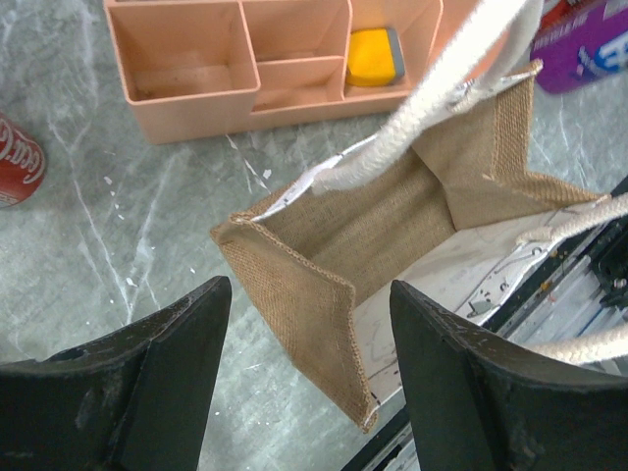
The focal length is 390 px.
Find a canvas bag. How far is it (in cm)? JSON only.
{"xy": [345, 239], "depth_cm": 35.7}
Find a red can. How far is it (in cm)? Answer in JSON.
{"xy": [23, 161], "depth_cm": 24.9}
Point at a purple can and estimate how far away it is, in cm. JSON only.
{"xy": [581, 51], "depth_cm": 36.6}
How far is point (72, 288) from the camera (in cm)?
29.3
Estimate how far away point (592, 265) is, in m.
0.45
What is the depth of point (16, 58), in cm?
29.0
